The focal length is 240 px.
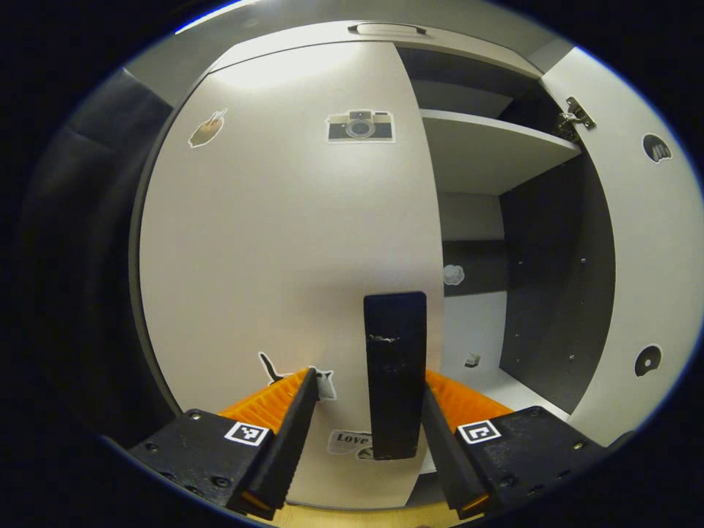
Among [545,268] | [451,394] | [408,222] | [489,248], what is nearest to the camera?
[451,394]

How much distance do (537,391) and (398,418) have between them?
0.37 metres

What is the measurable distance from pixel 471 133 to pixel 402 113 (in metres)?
0.09

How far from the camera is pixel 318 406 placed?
0.445 ft

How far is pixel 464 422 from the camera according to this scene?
0.218 ft

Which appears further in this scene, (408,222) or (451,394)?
(408,222)

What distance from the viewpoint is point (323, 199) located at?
0.14 m

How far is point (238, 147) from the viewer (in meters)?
0.14

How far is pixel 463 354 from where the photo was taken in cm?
43.9

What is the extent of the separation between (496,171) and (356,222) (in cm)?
28.3

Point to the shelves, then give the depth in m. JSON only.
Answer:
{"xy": [488, 147], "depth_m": 0.199}

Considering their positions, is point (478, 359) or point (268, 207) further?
point (478, 359)

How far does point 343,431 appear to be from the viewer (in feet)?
0.44

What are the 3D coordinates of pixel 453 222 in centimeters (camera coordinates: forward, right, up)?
(41.4, 19.4, 9.1)

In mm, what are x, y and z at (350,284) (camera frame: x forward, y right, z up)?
(133, -1, -14)

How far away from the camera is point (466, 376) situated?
0.41 metres

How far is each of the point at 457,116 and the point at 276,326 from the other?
24.0 centimetres

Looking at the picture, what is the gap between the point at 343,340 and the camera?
0.437ft
